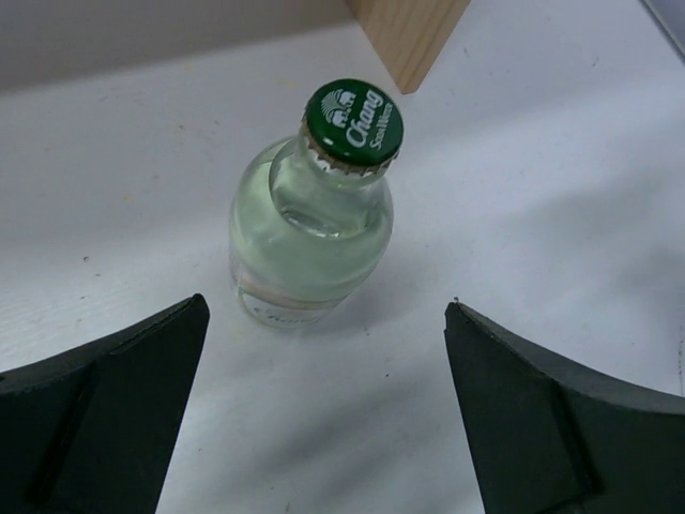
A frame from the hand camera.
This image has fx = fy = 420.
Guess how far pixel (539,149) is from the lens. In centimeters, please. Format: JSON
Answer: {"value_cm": 35.4}
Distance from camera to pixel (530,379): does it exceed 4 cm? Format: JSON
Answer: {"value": true}
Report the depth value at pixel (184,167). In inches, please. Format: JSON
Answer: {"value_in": 10.6}
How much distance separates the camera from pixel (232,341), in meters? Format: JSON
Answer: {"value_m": 0.244}
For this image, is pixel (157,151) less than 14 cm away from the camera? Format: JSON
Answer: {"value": false}
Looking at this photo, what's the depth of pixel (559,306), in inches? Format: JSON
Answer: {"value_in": 12.1}
